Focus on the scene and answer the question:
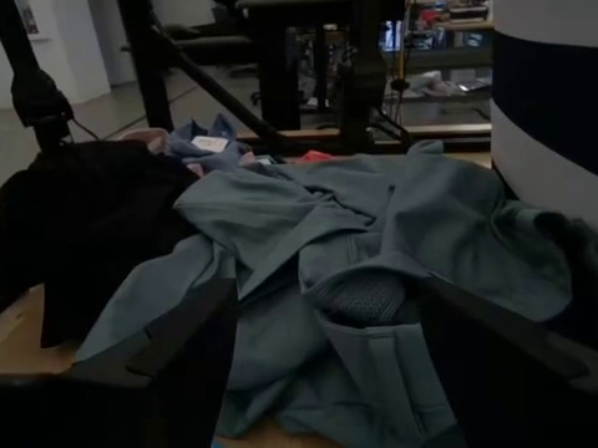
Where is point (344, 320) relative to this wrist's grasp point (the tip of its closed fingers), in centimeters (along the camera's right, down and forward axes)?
(1.7, 3.2, 10.7)

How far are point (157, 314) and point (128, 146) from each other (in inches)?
9.79

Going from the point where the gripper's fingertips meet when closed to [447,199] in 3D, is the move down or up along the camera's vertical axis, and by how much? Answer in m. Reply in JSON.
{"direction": "up", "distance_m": 0.037}

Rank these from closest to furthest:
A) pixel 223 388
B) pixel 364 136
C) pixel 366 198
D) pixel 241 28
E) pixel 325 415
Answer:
pixel 223 388, pixel 325 415, pixel 366 198, pixel 364 136, pixel 241 28

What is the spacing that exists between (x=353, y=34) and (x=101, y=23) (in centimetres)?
548.5

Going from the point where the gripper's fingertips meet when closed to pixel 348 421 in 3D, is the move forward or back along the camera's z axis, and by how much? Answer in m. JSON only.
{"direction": "forward", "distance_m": 0.129}

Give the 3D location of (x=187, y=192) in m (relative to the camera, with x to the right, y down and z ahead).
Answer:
(-0.110, -0.031, 0.396)

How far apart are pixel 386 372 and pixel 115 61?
6.037 m

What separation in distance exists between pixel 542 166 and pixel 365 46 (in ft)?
1.425

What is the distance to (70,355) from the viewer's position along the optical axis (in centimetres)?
33.6

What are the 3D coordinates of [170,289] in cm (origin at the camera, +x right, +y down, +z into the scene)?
(-10.0, 5.1, 31.1)

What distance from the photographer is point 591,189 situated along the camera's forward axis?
23.0 centimetres

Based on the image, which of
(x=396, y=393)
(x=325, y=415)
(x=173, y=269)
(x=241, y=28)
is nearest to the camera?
(x=396, y=393)

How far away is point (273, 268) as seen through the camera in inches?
11.17

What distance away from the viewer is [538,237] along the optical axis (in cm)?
26.3

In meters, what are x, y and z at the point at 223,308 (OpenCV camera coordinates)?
(-0.017, 0.019, 0.090)

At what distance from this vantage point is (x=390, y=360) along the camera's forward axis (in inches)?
7.59

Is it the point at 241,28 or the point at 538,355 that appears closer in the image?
the point at 538,355

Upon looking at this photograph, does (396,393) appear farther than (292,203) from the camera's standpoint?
No

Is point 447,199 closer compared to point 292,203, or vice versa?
point 447,199

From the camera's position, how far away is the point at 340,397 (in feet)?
0.811

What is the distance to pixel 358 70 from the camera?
64.6 cm

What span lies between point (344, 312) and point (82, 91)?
5471 millimetres

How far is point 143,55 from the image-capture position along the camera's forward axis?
2.299 ft

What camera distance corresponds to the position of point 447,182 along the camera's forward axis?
12.27 inches

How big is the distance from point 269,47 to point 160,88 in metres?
0.408

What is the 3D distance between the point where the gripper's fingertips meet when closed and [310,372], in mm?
171
